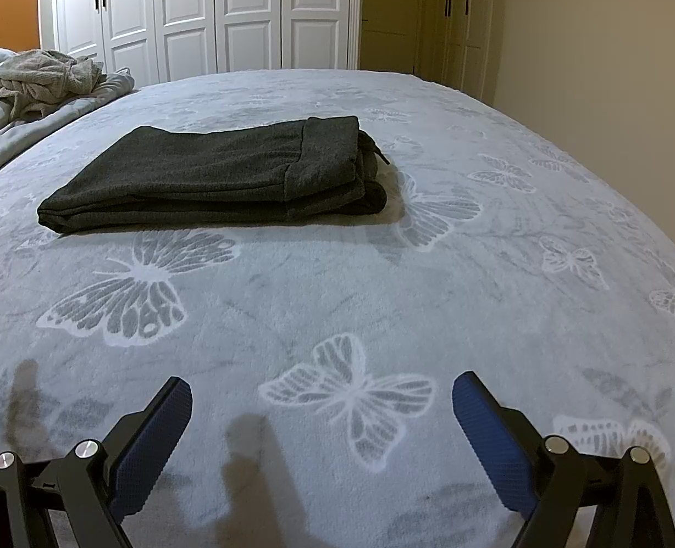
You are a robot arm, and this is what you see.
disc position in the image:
Not in the image.
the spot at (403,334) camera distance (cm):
16.6
